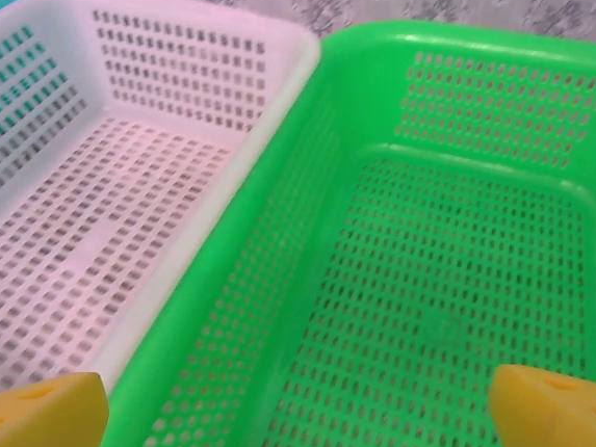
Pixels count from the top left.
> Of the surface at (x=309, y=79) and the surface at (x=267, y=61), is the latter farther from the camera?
yes
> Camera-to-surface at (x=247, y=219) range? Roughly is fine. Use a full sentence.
From where the picture was taken, the surface at (x=247, y=219) is about 0.20 m away.
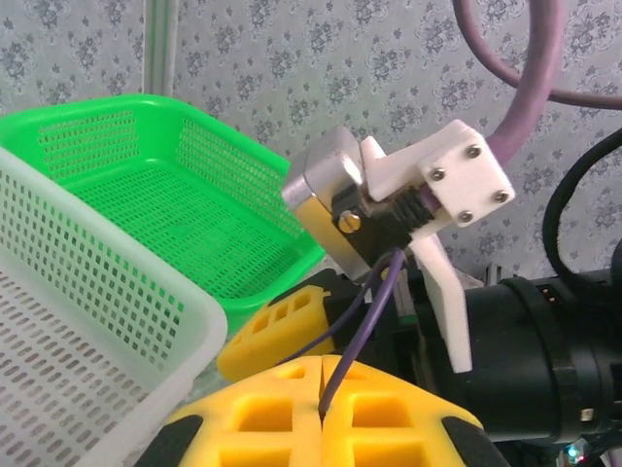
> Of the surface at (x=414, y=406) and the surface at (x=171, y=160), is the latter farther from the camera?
yes
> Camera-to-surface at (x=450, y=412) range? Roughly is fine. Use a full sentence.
From where the picture was taken, the surface at (x=450, y=412) is about 0.06 m away.
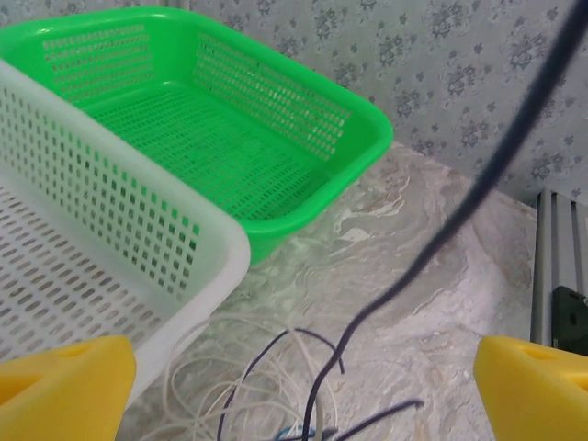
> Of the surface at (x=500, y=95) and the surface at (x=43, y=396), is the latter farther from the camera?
no
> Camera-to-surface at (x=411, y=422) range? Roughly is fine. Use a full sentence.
From where the picture was taken, the surface at (x=411, y=422) is about 0.28 m away.
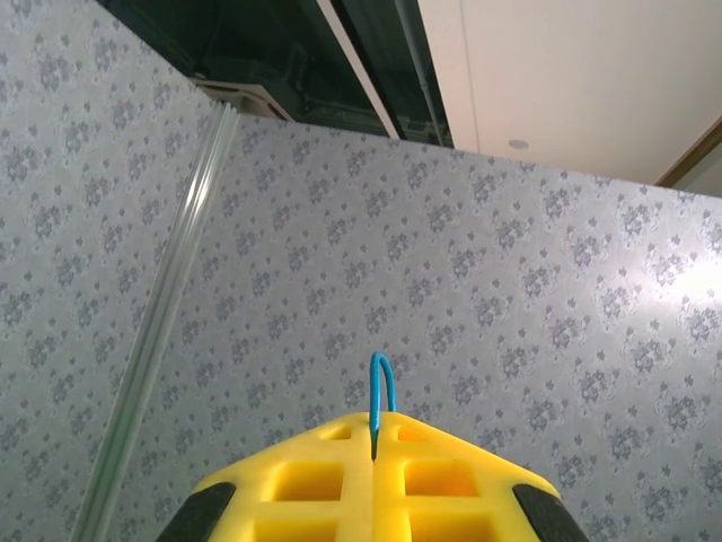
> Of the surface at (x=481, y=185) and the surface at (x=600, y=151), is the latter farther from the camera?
yes
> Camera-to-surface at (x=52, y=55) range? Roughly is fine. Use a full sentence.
From where the picture was taken, the surface at (x=52, y=55) is about 0.58 m away.
